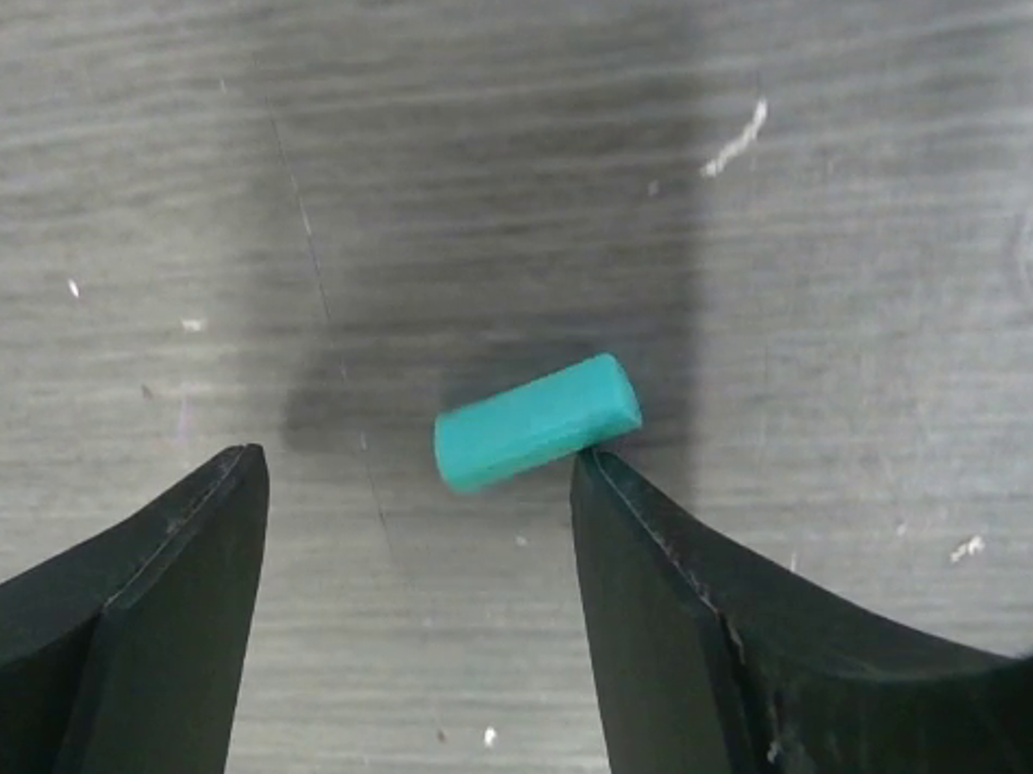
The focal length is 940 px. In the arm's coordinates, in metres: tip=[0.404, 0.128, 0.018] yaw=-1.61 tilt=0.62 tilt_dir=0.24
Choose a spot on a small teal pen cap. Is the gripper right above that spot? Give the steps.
Small teal pen cap: pixel (509, 433)
Going straight down, the gripper lands at: (420, 460)
Offset right in the picture: about 0.015 m
Offset up in the picture: about 0.009 m
Picture right, in the arm's axes = (cos(yaw), sin(yaw)) = (cos(-1.61), sin(-1.61)) = (-0.039, -0.999)
Picture up, in the arm's axes = (-sin(yaw), cos(yaw)) = (0.999, -0.039)
Move = offset right * picture right + offset up * picture up = 0.015 * (-0.039, -0.999) + 0.009 * (0.999, -0.039) = (0.008, -0.015) m
Goal = tip + move = (0.404, 0.128) + (0.008, -0.015) = (0.412, 0.113) m
Length of the move = sqrt(0.008^2 + (-0.015)^2) = 0.017 m
Lined up (within 0.02 m)? 0.017 < 0.02, so yes
